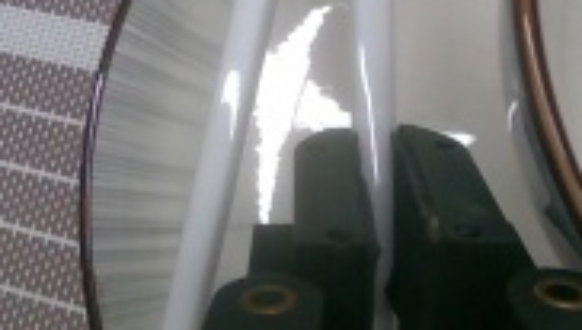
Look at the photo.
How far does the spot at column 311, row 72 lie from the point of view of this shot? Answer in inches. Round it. ~5 inches
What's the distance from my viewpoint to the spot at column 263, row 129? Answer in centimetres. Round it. ~14 centimetres
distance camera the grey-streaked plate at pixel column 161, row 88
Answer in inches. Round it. ~5 inches
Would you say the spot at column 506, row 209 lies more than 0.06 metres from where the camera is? yes
